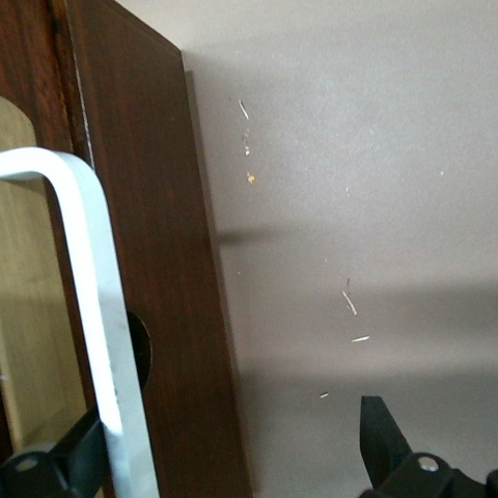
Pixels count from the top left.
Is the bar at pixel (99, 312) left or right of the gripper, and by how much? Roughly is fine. 0.04 meters to the left.
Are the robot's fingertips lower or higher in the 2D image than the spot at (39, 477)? Higher.
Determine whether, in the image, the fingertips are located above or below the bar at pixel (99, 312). Below.
